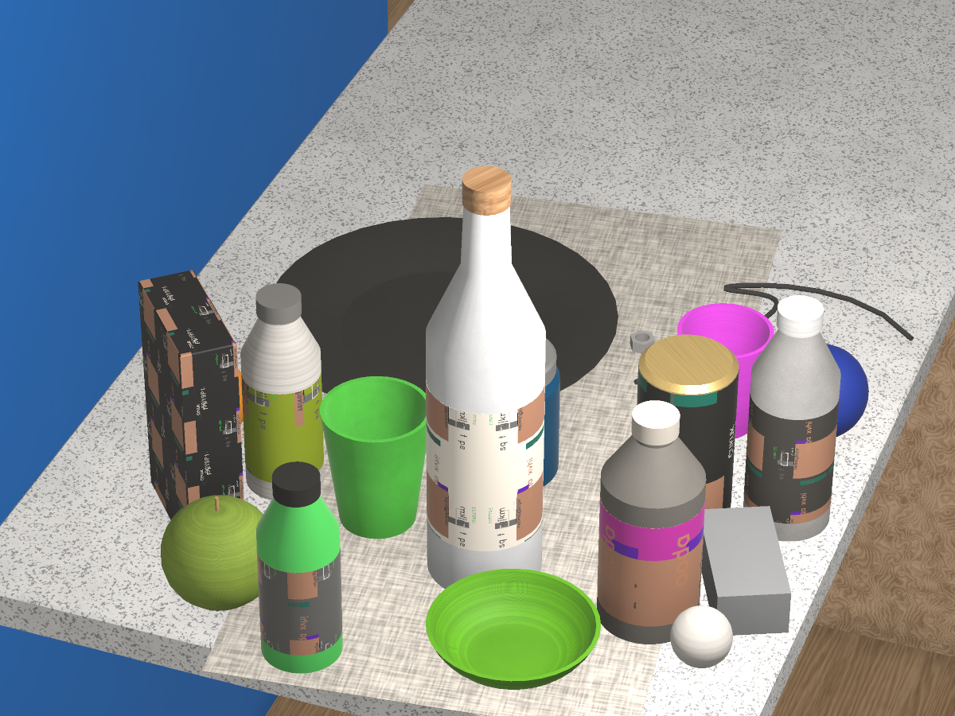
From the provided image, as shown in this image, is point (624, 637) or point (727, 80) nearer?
point (624, 637)

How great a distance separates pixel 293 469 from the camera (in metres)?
2.125

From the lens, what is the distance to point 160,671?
3.251m

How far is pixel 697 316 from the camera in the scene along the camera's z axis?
2.379m

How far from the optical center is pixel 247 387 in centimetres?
228.2

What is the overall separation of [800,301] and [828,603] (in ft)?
4.885

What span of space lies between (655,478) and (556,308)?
0.382m

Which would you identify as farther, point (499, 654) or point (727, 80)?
point (727, 80)

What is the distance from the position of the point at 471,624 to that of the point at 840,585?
4.920 ft

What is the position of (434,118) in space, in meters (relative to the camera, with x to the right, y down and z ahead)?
(-0.034, -0.191, 2.731)

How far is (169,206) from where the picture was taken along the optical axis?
3.034m

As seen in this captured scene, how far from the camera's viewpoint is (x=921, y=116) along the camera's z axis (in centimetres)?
273.7

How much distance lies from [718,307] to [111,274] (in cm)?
73.8

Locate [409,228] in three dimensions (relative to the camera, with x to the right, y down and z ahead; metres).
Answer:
(-0.051, -0.097, 2.572)

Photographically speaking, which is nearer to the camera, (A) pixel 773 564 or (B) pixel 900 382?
(A) pixel 773 564

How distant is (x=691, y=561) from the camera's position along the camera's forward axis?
85.74 inches

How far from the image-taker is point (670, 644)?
2.203m
